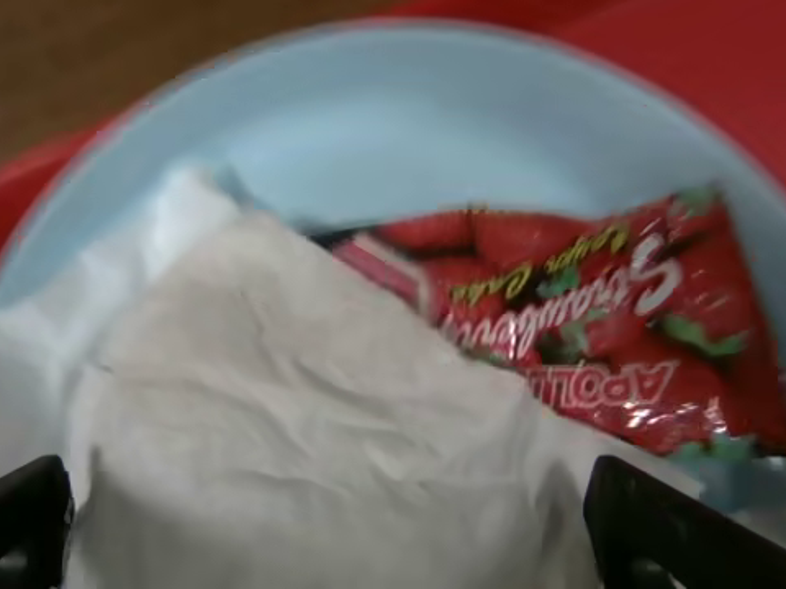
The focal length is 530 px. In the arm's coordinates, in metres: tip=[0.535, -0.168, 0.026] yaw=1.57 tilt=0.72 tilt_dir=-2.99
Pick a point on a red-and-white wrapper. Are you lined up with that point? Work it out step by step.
Red-and-white wrapper: at (595, 342)
Going straight down, the gripper lands at: (327, 483)
Offset right in the picture ≈ 0.052 m
Offset up in the picture ≈ 0.027 m
Picture right, in the arm's axes = (cos(yaw), sin(yaw)) = (cos(1.57), sin(1.57)) = (0.001, 1.000)
Picture up, in the arm's axes = (-sin(yaw), cos(yaw)) = (-1.000, 0.001)
Move = offset right * picture right + offset up * picture up = 0.052 * (0.001, 1.000) + 0.027 * (-1.000, 0.001) = (-0.027, 0.052) m
New position = tip + move = (0.535, -0.168) + (-0.027, 0.052) = (0.508, -0.116) m
Distance to move = sqrt((-0.027)^2 + 0.052^2) = 0.059 m
Lined up (within 0.02 m)? 0.059 >= 0.02, so no
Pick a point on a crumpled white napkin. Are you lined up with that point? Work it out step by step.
Crumpled white napkin: at (298, 408)
Going straight down, the gripper lands at: (327, 483)
Offset right in the picture ≈ -0.006 m
Offset up in the picture ≈ 0.014 m
Picture right, in the arm's axes = (cos(yaw), sin(yaw)) = (cos(1.57), sin(1.57)) = (0.001, 1.000)
Picture up, in the arm's axes = (-sin(yaw), cos(yaw)) = (-1.000, 0.001)
Move = offset right * picture right + offset up * picture up = -0.006 * (0.001, 1.000) + 0.014 * (-1.000, 0.001) = (-0.014, -0.006) m
New position = tip + move = (0.535, -0.168) + (-0.014, -0.006) = (0.521, -0.174) m
Distance to move = sqrt((-0.014)^2 + (-0.006)^2) = 0.015 m
Lined up (within 0.02 m)? 0.015 < 0.02, so yes
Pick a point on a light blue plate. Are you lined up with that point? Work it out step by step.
Light blue plate: at (465, 133)
Going straight down, the gripper lands at: (327, 483)
Offset right in the picture ≈ 0.030 m
Offset up in the picture ≈ 0.079 m
Picture right, in the arm's axes = (cos(yaw), sin(yaw)) = (cos(1.57), sin(1.57)) = (0.001, 1.000)
Picture up, in the arm's axes = (-sin(yaw), cos(yaw)) = (-1.000, 0.001)
Move = offset right * picture right + offset up * picture up = 0.030 * (0.001, 1.000) + 0.079 * (-1.000, 0.001) = (-0.079, 0.030) m
New position = tip + move = (0.535, -0.168) + (-0.079, 0.030) = (0.456, -0.138) m
Distance to move = sqrt((-0.079)^2 + 0.030^2) = 0.085 m
Lined up (within 0.02 m)? 0.085 >= 0.02, so no
